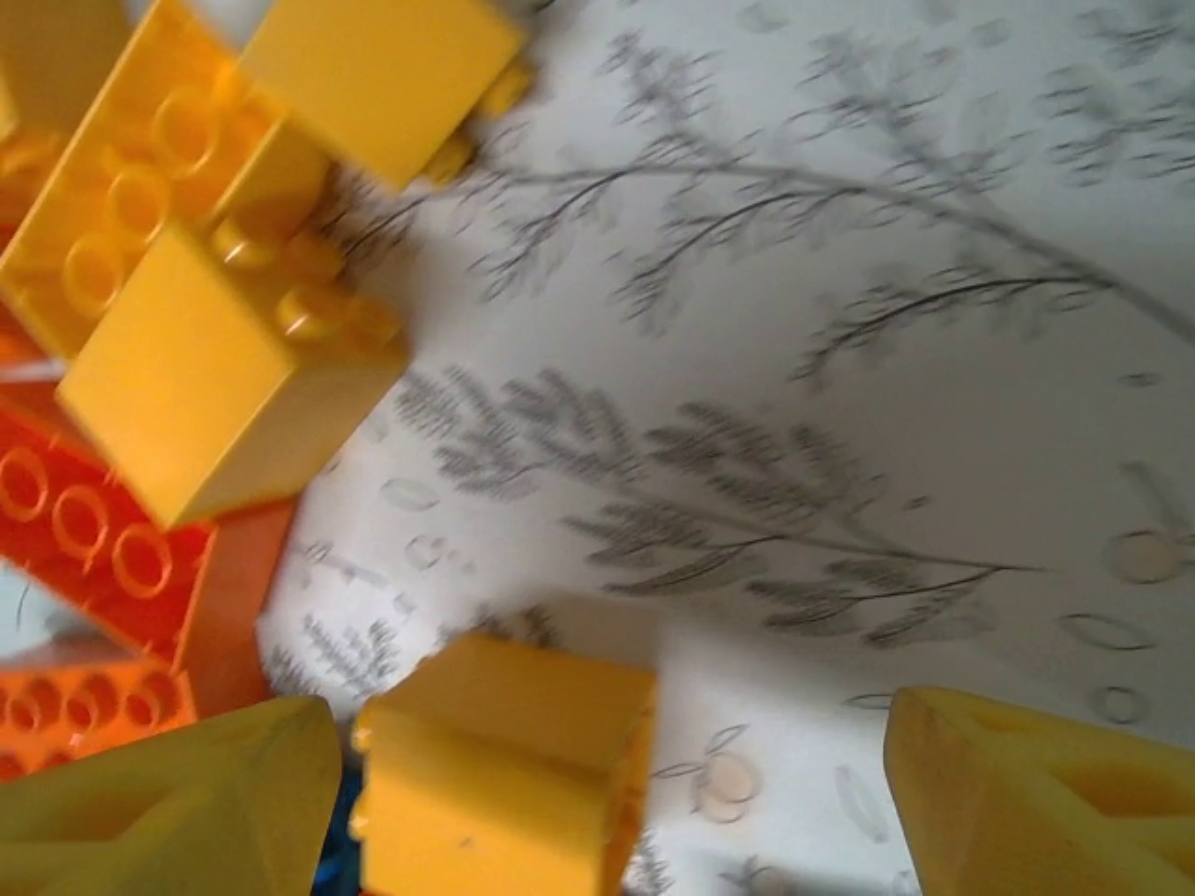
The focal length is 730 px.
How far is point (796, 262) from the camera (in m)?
0.11
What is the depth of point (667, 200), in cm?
11.8
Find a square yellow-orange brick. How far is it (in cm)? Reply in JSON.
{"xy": [226, 374], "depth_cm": 11.0}
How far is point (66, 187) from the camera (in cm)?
12.6
